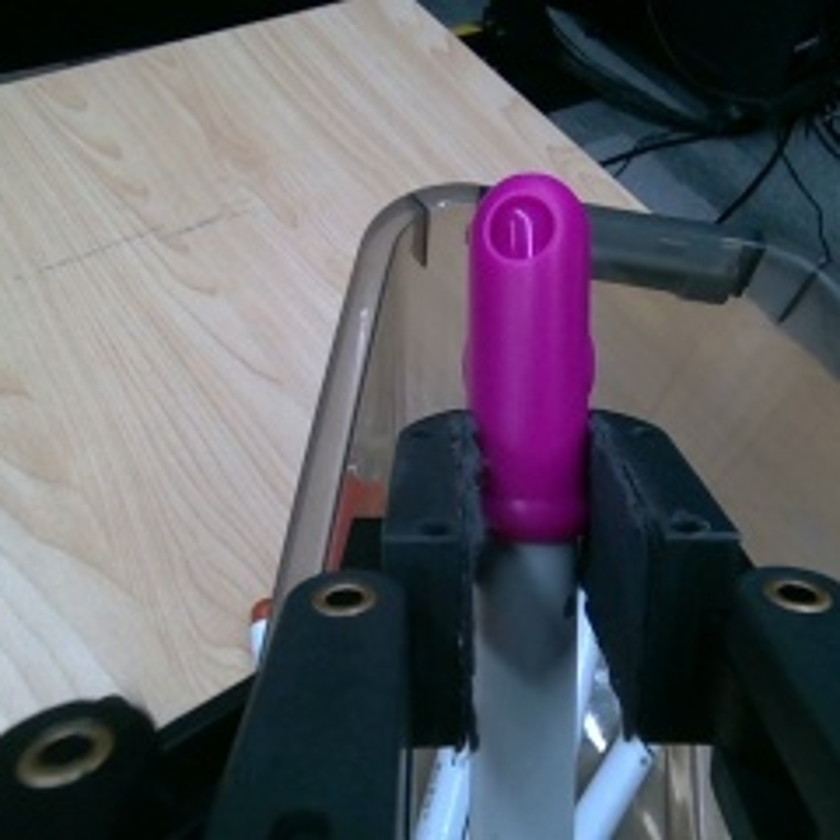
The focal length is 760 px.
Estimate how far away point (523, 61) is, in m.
1.592
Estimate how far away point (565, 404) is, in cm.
9.7
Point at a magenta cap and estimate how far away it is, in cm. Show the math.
Position in the image: (530, 348)
Edges: (530, 176), (530, 540)
Span in the image = 540 − 176 = 364 px
Physical span ≈ 4.6 cm
Depth = focal length × physical span ÷ span in the image = 760 × 4.6 ÷ 364 = 9.6 cm
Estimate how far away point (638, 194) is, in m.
1.492
